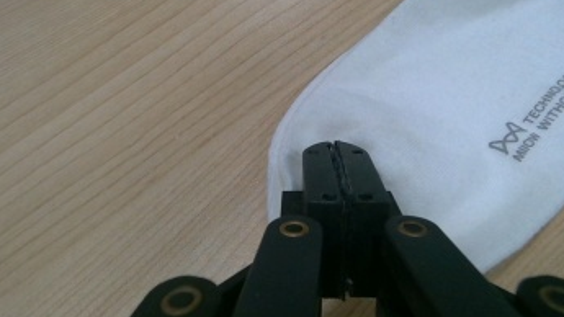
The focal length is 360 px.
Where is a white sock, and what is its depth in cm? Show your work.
Location: (483, 93)
Endpoints: (379, 25), (557, 212)
Size in the image = sqrt((557 - 379)^2 + (212 - 25)^2) = 258 px
Real size ≈ 8.2 cm
Depth = focal length * real size / size in the image = 360 * 8.2 / 258 = 11.4 cm
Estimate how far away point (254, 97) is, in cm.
13.8
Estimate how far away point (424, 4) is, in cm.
12.8
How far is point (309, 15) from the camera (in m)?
0.152
